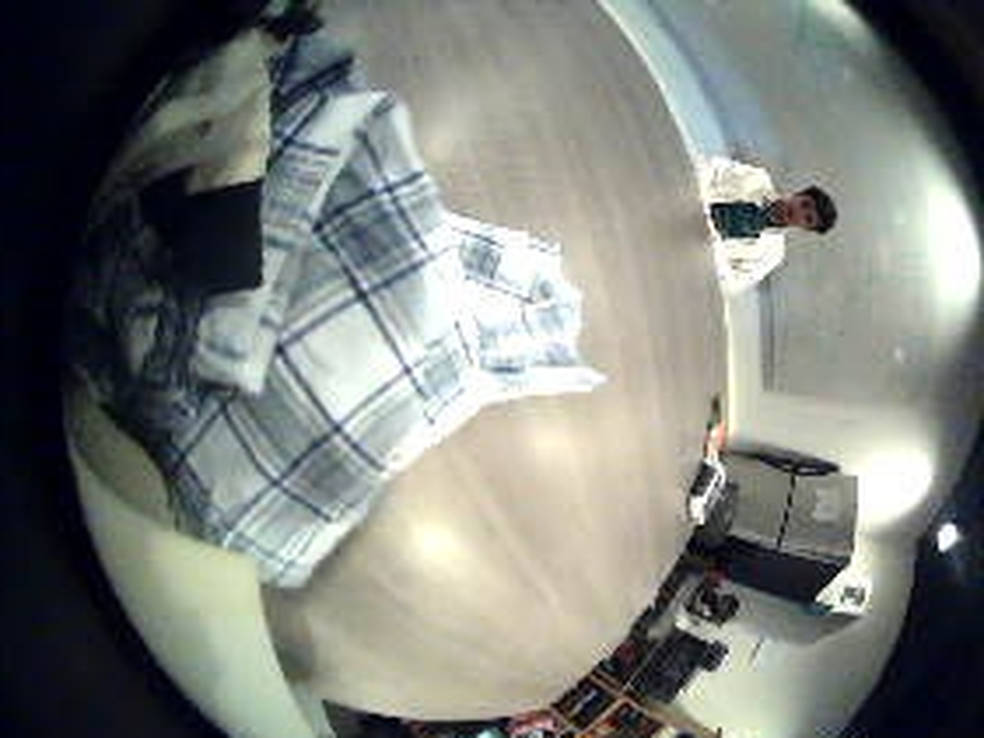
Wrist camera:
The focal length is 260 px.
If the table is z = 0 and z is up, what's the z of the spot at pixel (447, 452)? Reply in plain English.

Measured up from the table, the spot at pixel (447, 452) is at 0 cm.

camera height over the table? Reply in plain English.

The lens's height over the table is 19 cm.

